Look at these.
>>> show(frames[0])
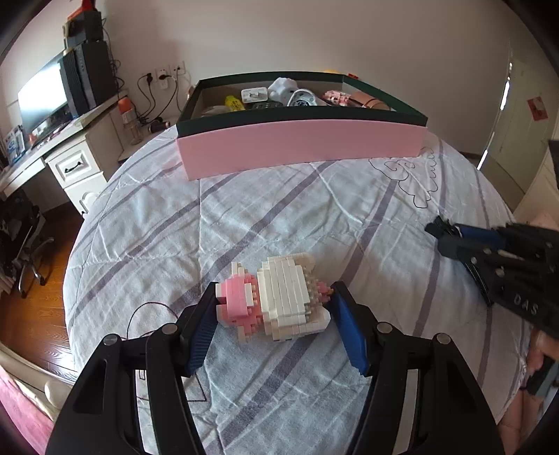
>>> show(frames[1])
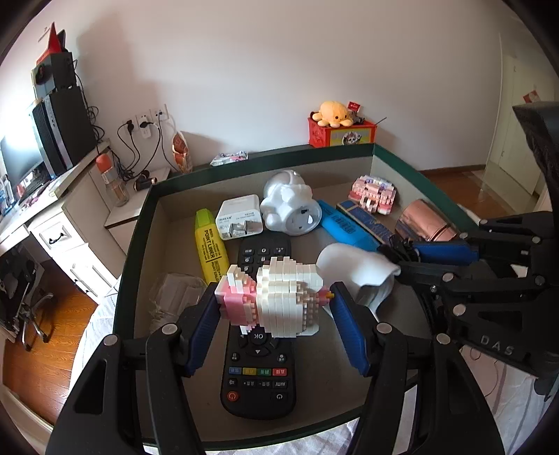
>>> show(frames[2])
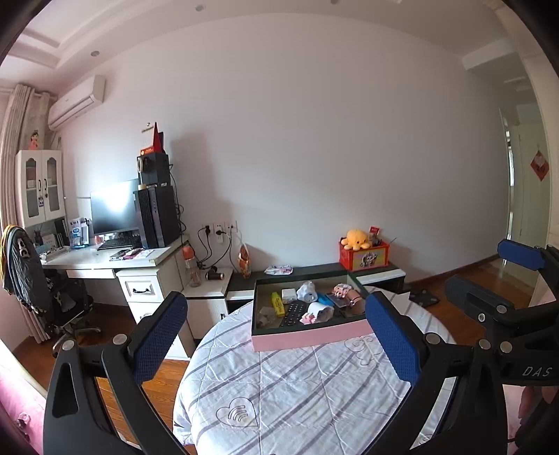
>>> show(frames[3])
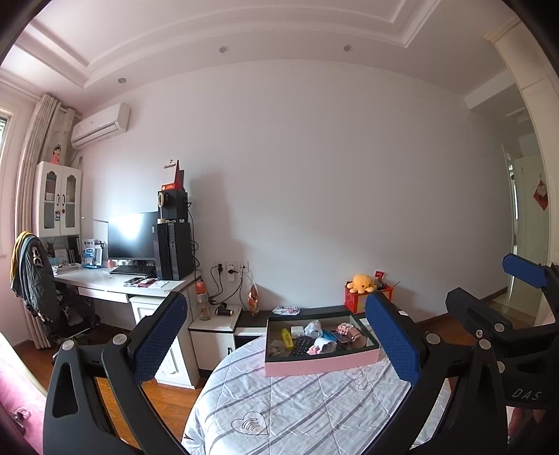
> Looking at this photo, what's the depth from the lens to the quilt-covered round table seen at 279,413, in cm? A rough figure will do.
30 centimetres
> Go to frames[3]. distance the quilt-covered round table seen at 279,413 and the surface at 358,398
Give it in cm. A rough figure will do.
16 centimetres
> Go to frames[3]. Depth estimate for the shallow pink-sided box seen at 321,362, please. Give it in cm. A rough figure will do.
42 centimetres
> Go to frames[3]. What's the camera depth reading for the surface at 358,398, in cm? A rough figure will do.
31 centimetres
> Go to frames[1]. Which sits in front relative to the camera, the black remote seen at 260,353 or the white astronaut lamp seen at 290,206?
the black remote
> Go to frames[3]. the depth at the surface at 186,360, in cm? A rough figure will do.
107 centimetres
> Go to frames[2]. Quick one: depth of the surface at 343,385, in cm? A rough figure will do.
28 centimetres
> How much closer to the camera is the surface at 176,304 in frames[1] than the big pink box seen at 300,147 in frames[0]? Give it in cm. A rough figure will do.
5 centimetres
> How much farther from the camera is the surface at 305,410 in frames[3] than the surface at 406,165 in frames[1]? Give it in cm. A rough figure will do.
10 centimetres
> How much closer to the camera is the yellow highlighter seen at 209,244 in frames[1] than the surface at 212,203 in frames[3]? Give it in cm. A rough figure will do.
137 centimetres
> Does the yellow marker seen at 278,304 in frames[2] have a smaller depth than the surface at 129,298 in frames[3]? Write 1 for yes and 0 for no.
1
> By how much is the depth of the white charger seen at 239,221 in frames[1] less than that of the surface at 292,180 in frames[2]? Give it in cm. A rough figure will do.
127 centimetres
